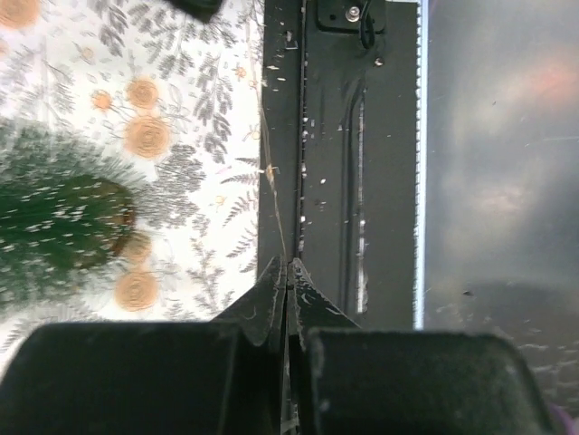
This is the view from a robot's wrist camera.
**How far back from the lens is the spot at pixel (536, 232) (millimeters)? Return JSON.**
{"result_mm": 378}

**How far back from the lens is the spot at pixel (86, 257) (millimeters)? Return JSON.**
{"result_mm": 330}

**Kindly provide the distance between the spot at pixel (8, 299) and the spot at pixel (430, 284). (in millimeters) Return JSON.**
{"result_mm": 406}

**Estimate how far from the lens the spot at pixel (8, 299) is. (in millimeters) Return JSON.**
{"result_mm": 322}

